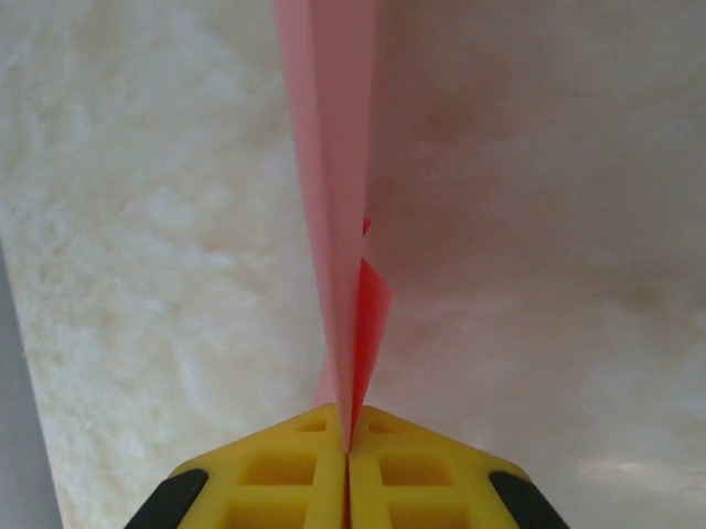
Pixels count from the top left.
<question>What's the depth to the marbled table @ (x=132, y=274)? Don't use digits.</question>
<answer>two hundred sixty-two millimetres</answer>
<question>the depth at the spot at (x=609, y=301)? Don't use digits.</question>
<answer>one hundred twenty-one millimetres</answer>
<question>how far away is the spot at (x=553, y=486) from the camera in this shot
Don't use digits.</question>
<answer>one hundred thirty-eight millimetres</answer>
<question>What depth does the camera see the spot at (x=31, y=385) at? Don't use digits.</question>
<answer>four hundred twenty millimetres</answer>
<question>Range to the spot at (x=425, y=450)? Don't use digits.</question>
<answer>seventy-one millimetres</answer>
<question>how far apart the marbled table @ (x=132, y=274) and the spot at (x=609, y=301)
Don't use digits.</question>
<answer>two hundred forty-seven millimetres</answer>
